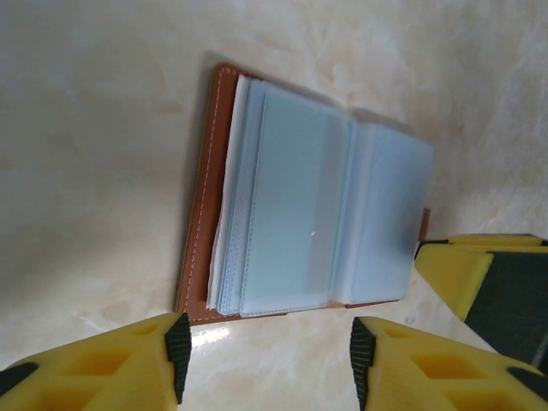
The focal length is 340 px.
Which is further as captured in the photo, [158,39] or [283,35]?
[283,35]

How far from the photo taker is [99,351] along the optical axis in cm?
7.1

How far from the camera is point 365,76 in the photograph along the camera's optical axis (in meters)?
0.19

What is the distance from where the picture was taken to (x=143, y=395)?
6.3 cm

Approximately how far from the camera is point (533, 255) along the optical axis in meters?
0.15

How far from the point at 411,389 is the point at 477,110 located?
0.29 m

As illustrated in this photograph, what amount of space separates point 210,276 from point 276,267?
0.03 metres

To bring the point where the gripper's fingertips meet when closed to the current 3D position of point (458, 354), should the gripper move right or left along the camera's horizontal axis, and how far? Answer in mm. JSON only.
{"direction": "right", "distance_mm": 39}

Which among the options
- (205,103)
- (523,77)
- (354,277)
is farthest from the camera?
(523,77)

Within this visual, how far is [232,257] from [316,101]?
0.09m

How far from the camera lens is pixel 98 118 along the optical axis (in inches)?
4.31

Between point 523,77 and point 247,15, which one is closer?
point 247,15

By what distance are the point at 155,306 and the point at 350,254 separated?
0.10 metres

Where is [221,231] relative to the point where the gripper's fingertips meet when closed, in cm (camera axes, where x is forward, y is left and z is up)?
(3.7, 1.9, 2.5)

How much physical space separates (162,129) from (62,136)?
32mm

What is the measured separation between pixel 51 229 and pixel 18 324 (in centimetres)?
3.0

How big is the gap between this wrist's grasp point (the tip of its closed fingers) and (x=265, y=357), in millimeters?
82

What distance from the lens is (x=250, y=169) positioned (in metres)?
0.14

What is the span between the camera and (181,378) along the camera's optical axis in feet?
0.28

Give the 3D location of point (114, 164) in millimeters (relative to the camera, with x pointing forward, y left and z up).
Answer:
(114, 52, 15)

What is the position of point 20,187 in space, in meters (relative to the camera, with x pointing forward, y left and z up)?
(0.099, 0.074, 0.006)

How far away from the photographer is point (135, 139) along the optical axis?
0.12 m

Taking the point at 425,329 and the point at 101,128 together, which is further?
the point at 425,329

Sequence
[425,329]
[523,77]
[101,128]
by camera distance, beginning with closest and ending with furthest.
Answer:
1. [101,128]
2. [425,329]
3. [523,77]

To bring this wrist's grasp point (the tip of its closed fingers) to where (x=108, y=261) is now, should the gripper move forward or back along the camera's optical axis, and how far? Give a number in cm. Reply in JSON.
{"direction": "forward", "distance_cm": 2.3}

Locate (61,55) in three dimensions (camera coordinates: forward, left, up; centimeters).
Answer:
(10.1, 6.3, 4.7)

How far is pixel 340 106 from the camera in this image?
0.584 ft
